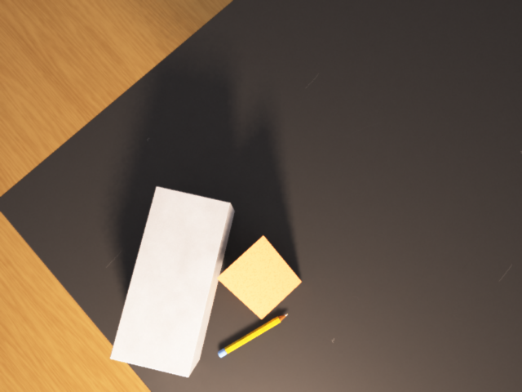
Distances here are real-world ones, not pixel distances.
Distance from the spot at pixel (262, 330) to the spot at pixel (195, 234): 15 centimeters
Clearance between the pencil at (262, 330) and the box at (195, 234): 2 centimeters
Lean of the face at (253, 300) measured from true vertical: 44°
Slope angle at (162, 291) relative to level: 0°
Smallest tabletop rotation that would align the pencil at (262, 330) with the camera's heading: 61°
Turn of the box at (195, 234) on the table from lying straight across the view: 77°
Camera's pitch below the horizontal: 81°
